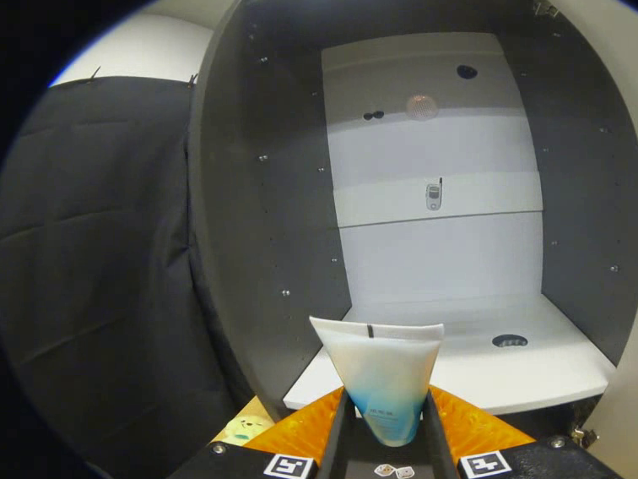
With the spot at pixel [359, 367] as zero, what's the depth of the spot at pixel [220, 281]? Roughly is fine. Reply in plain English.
Something like 11cm.
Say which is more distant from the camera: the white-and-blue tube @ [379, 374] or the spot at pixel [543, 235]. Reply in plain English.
That's the spot at pixel [543, 235].
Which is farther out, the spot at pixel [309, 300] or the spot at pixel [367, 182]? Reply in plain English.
The spot at pixel [367, 182].
